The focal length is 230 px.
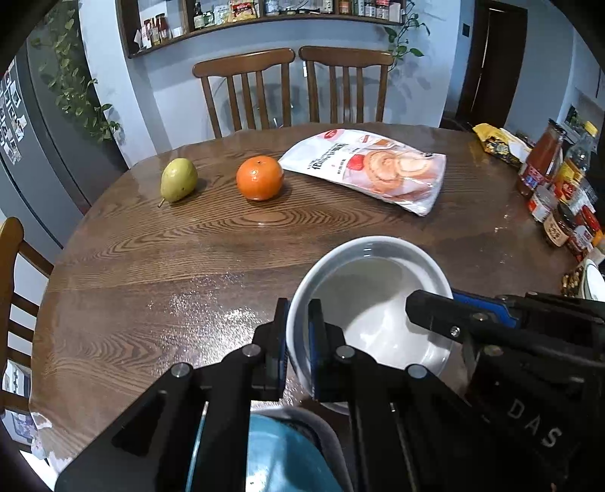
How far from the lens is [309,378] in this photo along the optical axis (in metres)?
0.09

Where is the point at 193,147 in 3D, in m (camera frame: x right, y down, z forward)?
(-0.233, -0.212, 0.417)

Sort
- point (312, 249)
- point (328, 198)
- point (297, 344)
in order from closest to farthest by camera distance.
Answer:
1. point (297, 344)
2. point (312, 249)
3. point (328, 198)

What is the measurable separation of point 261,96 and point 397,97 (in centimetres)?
79.8

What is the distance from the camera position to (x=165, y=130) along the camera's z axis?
1.05 meters

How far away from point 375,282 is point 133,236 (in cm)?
33.0

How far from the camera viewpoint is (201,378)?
6.6cm

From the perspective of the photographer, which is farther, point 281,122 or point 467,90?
point 467,90

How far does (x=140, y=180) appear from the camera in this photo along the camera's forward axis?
365mm

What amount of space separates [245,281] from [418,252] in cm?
17.4

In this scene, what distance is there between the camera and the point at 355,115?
39.84 inches

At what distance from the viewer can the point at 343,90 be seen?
90.0cm

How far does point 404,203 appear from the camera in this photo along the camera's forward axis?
252 mm

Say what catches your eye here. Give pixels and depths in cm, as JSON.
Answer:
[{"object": "white bowl", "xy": [374, 302], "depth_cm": 13.1}, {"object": "brown table", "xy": [188, 242], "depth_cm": 26.4}]

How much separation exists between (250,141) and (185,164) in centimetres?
16.3

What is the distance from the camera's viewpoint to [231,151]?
1.271 feet

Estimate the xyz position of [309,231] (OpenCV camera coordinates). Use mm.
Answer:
(6, -18, 266)

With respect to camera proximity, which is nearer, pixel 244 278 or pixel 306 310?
pixel 306 310
